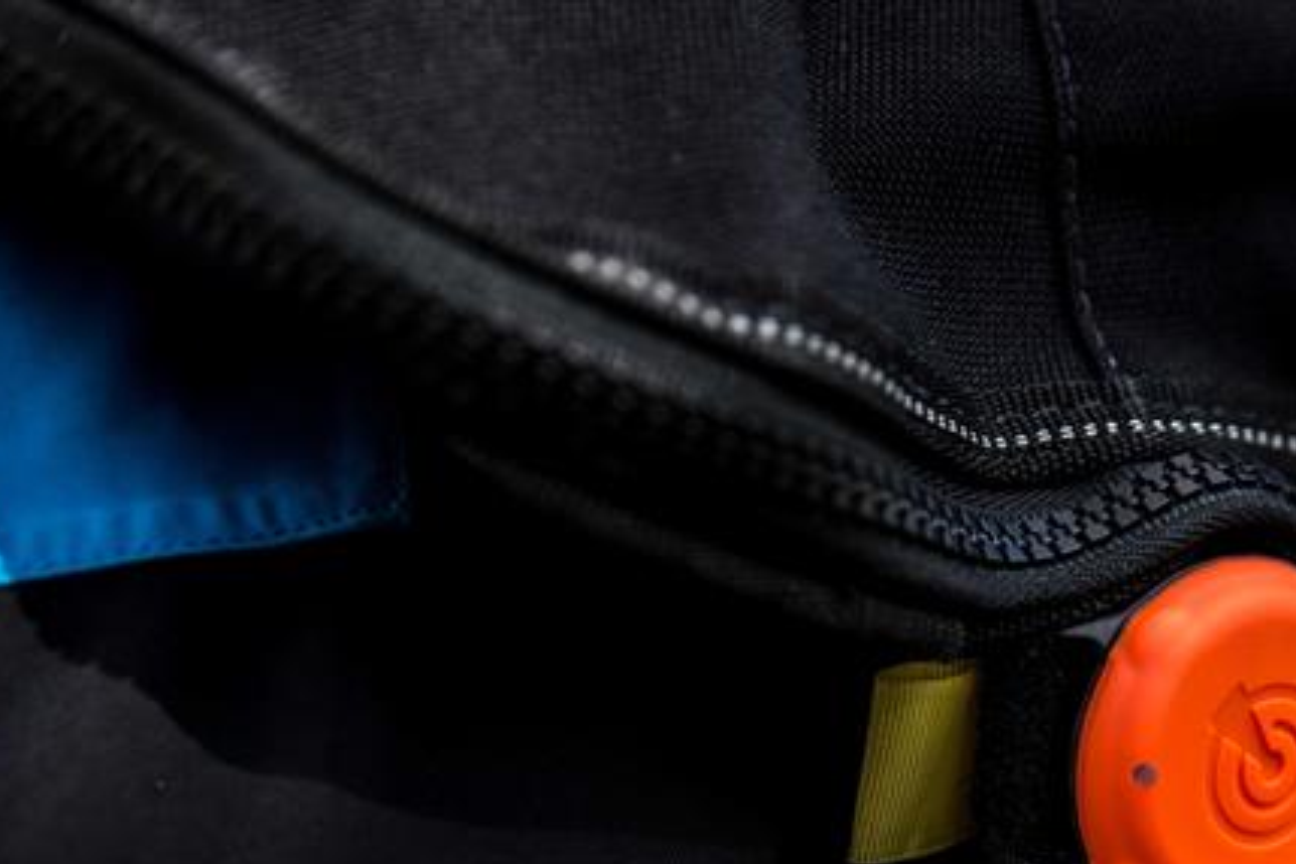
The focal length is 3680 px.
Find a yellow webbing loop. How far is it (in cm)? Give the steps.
Location: (916, 762)
Edge pixels: (895, 862), (938, 663)
Size in the image = sqrt((938 - 895)^2 + (862 - 663)^2) = 204 px
Actual size ≈ 2.6 cm
Distance from the camera = focal length * actual size / size in the image = 3680 * 2.6 / 204 = 46.9 cm
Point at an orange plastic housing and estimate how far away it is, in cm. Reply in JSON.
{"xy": [1228, 750], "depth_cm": 48.0}
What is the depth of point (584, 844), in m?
0.46
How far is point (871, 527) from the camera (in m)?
0.44
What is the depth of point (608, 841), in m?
0.46
